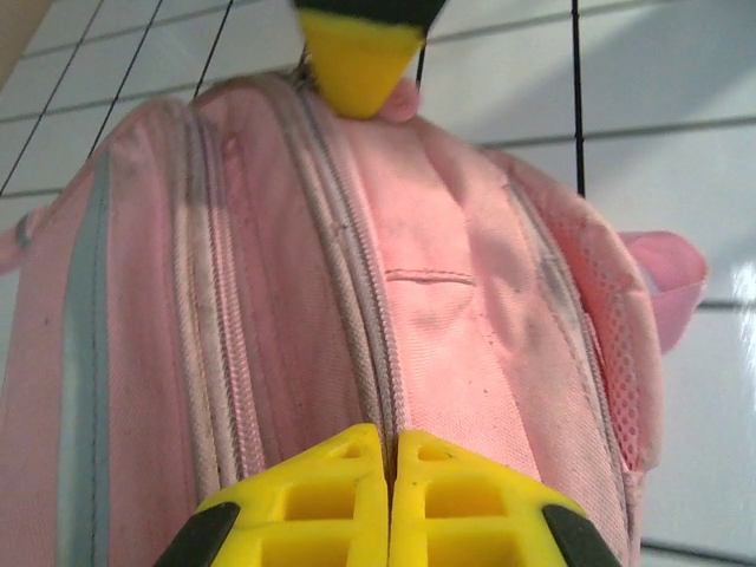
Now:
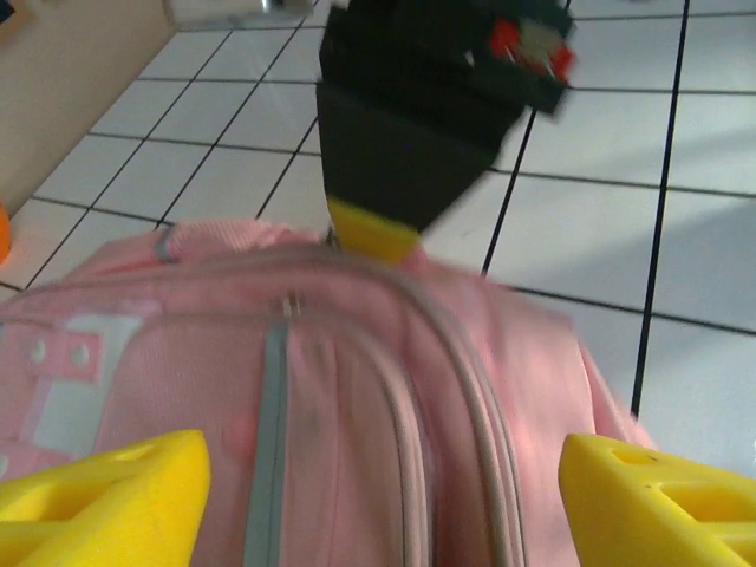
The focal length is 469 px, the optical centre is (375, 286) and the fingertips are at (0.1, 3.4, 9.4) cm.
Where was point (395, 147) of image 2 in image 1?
out of view
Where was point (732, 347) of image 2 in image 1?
[667, 145]
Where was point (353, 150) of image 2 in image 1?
out of view
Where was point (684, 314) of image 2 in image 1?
[614, 127]
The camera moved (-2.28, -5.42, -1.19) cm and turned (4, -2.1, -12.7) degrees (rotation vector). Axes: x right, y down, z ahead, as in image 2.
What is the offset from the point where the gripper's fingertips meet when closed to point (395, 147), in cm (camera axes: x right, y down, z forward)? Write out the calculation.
Same point in image 1: out of view, so can't triangulate
Estimated depth ≈ 13.9 cm
Right of the camera = (x - centre x) × depth / focal length = (395 - 375) × 13.9 / 469 = 0.6 cm
Down from the camera = (y - centre y) × depth / focal length = (147 - 286) × 13.9 / 469 = -4.1 cm
Offset = (right, down, depth) - fingertips = (0.6, -4.1, 13.9) - (0.1, 3.4, 9.4) = (0.5, -7.5, 4.5) cm
Between the fingers? no
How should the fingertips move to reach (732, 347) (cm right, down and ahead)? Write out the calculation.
Same point in image 1: (667, 145)
Lens distortion: small
Without the rotation = (667, 145) rotated by (-4, 2.1, 12.7) degrees = (708, 246)
Shift in y = 246 - 347 = -101 px
Pixels from centre = 246 - 286 = -40 px
Depth = (focal length × move down - pixels from centre × move ahead) / shift = (469 × (-5.42) - (-40) × (-1.19)) / (-101) = (-2541.98 - 47.6) / (-101) = -2589.58 / (-101) = 25.6 cm
Right of the camera ≈ 19.8 cm
Down from the camera ≈ 3.4 cm
Offset = (right, down, depth) - fingertips = (19.8, 3.4, 25.6) - (0.1, 3.4, 9.4) = (19.7, 0.0, 16.2) cm
Between the fingers? no
